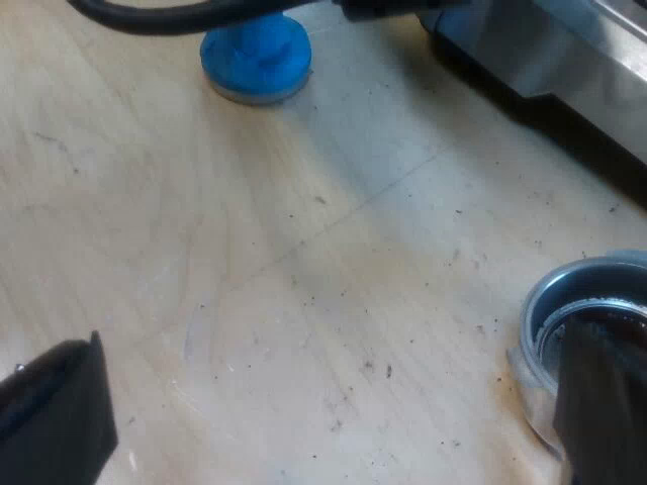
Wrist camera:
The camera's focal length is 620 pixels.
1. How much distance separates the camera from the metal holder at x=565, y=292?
About 8.2 inches.
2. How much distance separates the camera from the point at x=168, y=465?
About 7.7 inches.
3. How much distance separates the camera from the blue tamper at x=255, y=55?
About 10.6 inches.
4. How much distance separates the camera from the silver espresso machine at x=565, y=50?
About 9.5 inches.
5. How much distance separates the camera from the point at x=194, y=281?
About 9.1 inches.
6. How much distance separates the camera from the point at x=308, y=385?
About 8.3 inches.
